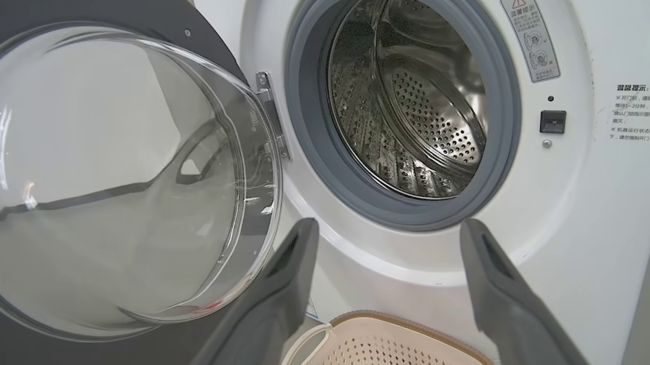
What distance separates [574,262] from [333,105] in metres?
0.445

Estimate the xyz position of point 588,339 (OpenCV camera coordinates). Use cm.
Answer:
(31.3, 18.8, 37.5)

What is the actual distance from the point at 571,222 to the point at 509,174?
0.083m

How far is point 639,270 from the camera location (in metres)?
0.312

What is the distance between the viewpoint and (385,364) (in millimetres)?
621

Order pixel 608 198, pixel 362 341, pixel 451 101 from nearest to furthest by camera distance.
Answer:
pixel 608 198 < pixel 362 341 < pixel 451 101

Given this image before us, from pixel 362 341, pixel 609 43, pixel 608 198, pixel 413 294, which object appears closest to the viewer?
pixel 609 43

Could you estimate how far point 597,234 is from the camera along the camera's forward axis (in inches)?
12.83

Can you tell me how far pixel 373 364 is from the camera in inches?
24.70

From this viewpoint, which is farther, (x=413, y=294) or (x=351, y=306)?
(x=351, y=306)

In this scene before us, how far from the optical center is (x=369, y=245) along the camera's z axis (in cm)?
59.3

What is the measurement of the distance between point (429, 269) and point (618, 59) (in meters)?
0.359

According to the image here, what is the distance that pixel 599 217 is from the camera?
319mm

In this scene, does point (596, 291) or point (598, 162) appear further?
point (596, 291)

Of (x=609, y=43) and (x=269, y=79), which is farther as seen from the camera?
(x=269, y=79)

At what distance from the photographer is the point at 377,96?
0.890 metres

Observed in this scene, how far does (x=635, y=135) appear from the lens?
27.5 cm

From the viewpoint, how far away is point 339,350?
2.036 feet

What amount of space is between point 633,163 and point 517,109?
0.120 meters

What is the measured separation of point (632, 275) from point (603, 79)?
0.671ft

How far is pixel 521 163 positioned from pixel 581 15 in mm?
155

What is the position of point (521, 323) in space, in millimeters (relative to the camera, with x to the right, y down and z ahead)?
(39, 29, 66)

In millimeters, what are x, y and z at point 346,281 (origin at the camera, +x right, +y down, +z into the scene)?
(37, 184, 650)
